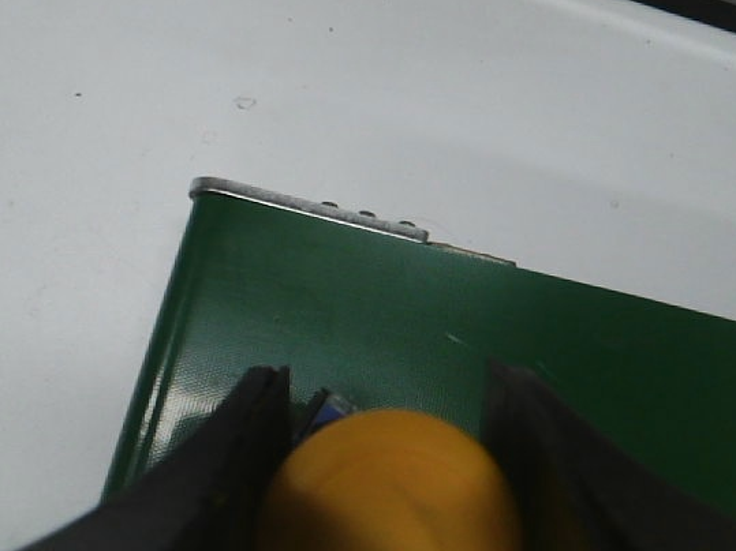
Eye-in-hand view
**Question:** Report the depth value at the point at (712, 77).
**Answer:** roughly 13.8 inches

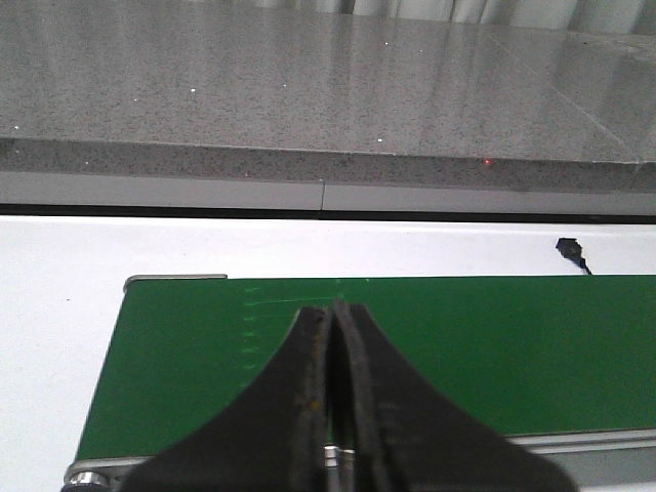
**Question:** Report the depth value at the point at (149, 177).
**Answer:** roughly 22.4 inches

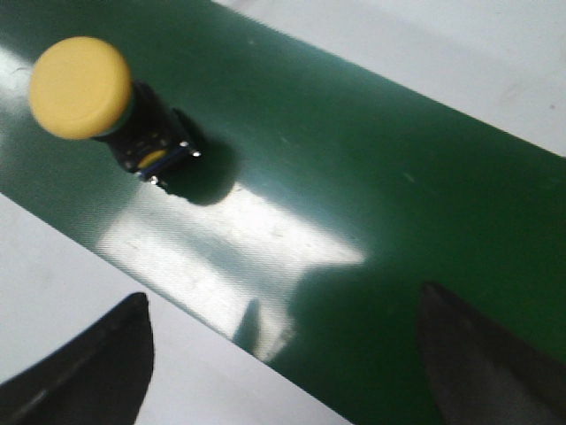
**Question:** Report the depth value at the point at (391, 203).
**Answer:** roughly 8.1 inches

